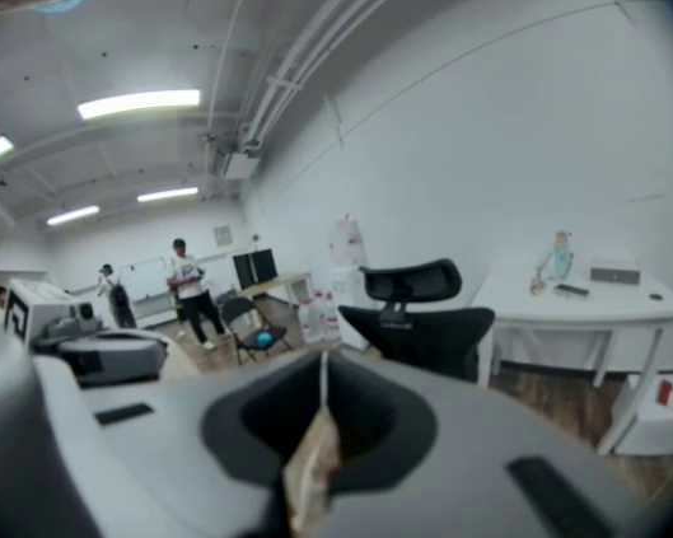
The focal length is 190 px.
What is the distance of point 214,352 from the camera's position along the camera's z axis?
7.784 feet

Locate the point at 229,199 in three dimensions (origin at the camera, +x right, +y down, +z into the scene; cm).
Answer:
(-308.1, -200.7, 479.9)

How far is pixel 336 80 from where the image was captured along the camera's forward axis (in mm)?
1487

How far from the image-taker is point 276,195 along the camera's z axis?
10.425 feet

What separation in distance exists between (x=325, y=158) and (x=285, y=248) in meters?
1.904

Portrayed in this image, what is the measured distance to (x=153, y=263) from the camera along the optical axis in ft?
11.807

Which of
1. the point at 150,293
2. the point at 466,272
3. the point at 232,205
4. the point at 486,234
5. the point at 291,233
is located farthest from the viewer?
the point at 232,205

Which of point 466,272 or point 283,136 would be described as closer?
point 466,272

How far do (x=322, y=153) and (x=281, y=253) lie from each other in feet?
7.030

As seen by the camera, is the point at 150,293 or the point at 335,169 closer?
the point at 335,169

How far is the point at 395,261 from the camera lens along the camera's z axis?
5.466 feet

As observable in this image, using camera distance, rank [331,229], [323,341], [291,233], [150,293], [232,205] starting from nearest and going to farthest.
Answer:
[331,229] < [323,341] < [291,233] < [150,293] < [232,205]

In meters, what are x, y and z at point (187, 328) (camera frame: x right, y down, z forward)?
(-3.256, 1.378, 3.448)

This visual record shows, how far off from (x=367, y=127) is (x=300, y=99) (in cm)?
136.7

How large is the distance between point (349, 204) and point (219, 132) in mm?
2632

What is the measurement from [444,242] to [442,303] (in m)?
0.483

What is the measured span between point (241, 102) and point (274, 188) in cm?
159.4

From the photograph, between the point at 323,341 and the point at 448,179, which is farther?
the point at 323,341

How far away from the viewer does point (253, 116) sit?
2275 millimetres

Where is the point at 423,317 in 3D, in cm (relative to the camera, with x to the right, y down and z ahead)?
(24.3, 13.7, 50.9)

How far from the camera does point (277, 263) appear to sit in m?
3.916

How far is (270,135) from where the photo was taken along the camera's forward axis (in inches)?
113.24

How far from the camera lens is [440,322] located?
0.503 m
